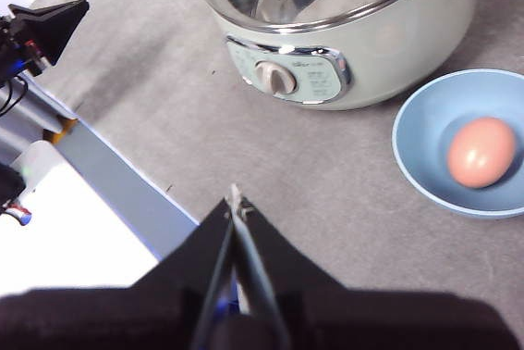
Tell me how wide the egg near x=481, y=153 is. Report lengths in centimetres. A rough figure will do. Approximately 6 centimetres
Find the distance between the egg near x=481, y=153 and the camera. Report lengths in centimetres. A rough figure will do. Approximately 32 centimetres
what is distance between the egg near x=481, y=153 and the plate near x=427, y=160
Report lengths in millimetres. Approximately 44 millimetres
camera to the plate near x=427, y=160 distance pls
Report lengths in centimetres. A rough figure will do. Approximately 35 centimetres
